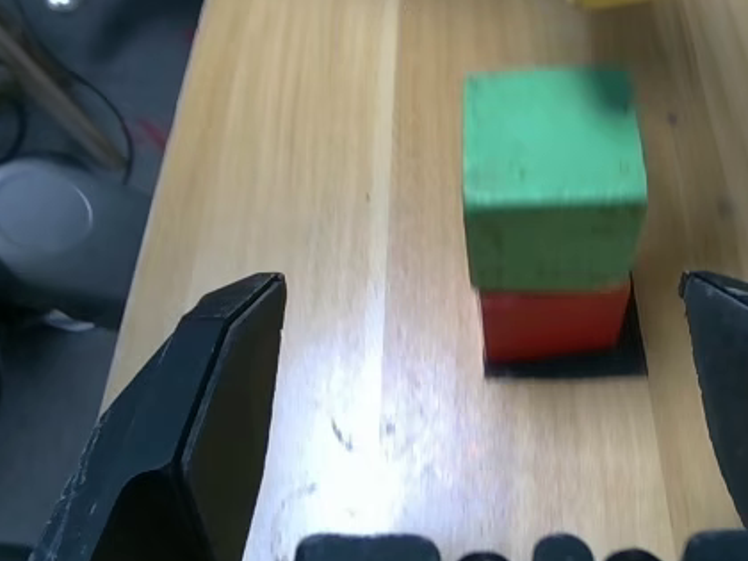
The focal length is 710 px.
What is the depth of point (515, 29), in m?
0.284
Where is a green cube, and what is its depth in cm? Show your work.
Pixel: (552, 141)
Opposite edges: (554, 70), (554, 291)
Apparent size = 291 - 70 = 221 px
Real size ≈ 5.2 cm
Depth = focal length × real size / apparent size = 710 × 5.2 / 221 = 16.7 cm
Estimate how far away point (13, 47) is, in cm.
112.1
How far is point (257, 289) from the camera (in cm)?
11.1
